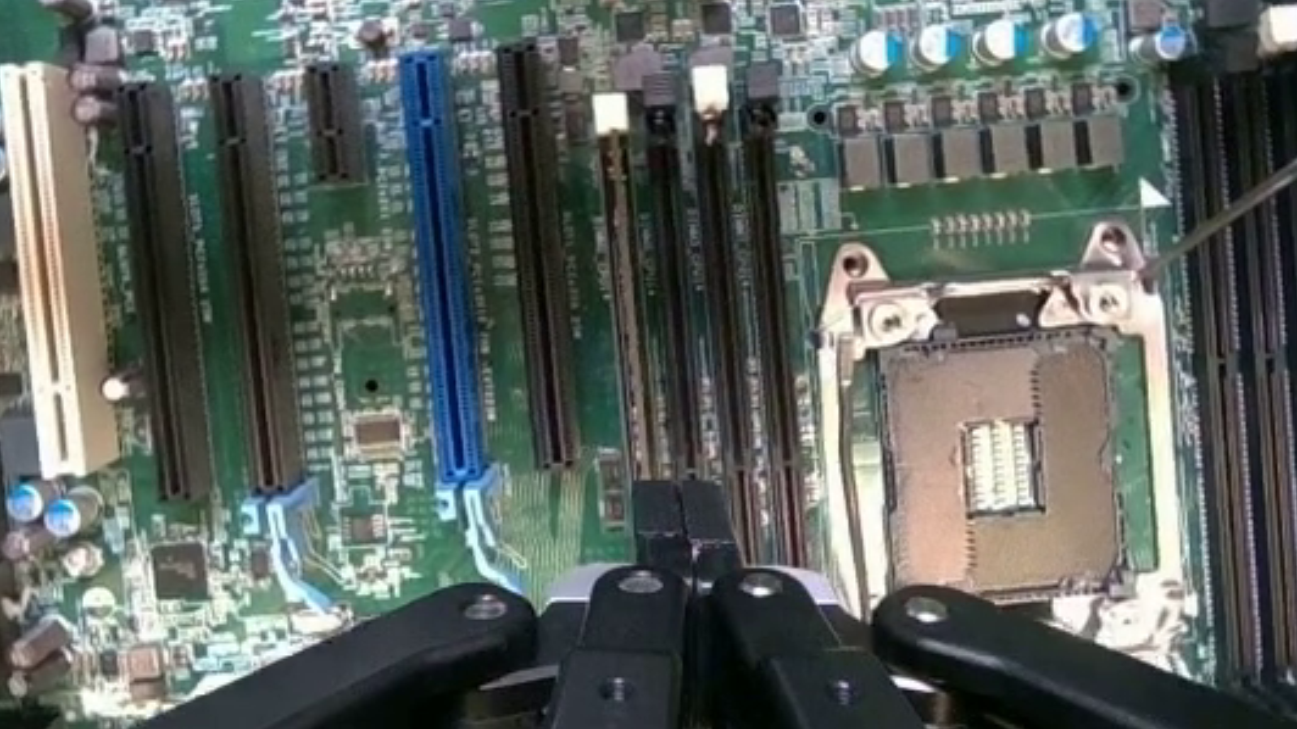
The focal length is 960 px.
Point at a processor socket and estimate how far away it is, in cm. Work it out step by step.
Position in the image: (1008, 447)
Edges: (817, 430), (1174, 406)
Size in the image = √((1174 - 817)² + (430 - 406)²) = 358 px
Real size ≈ 7.8 cm
Depth = focal length · real size / size in the image = 960 · 7.8 / 358 = 20.9 cm
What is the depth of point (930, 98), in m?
0.207
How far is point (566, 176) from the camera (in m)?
0.208
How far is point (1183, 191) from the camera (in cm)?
20.6
